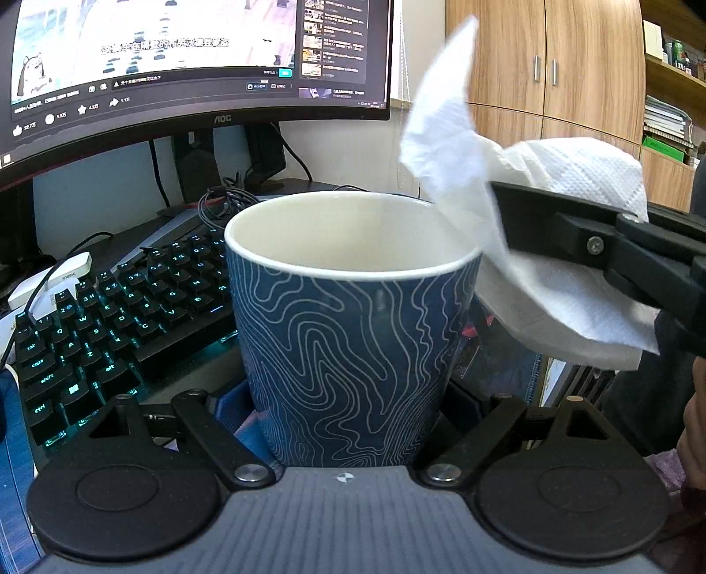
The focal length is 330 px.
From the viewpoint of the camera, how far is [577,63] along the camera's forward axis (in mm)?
764

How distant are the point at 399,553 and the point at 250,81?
436mm

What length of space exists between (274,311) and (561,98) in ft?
4.372

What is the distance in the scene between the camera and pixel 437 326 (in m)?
0.084

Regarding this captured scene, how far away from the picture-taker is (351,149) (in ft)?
2.531

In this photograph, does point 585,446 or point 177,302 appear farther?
point 177,302

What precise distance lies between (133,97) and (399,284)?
34.8cm

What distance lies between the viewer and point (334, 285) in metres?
0.073

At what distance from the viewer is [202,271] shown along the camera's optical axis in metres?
0.205

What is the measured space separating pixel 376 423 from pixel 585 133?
4.301ft

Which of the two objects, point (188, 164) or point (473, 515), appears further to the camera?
point (188, 164)

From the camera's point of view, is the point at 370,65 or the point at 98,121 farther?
the point at 370,65

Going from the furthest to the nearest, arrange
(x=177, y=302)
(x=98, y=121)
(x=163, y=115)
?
(x=163, y=115) > (x=98, y=121) > (x=177, y=302)

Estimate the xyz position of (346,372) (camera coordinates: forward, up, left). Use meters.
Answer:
(0.084, -0.020, 0.002)

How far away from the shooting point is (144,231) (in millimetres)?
376

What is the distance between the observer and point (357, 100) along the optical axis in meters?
0.447

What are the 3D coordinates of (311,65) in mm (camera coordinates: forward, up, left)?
(370, 314, 57)

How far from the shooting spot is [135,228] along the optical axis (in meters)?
0.392

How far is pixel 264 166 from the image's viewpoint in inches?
20.71

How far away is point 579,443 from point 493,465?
0.025 metres

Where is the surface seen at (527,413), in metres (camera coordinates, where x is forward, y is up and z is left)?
(0.087, -0.037, -0.054)

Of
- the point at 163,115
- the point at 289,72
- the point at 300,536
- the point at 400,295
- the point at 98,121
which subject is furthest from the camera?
the point at 289,72

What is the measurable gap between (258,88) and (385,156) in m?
0.624
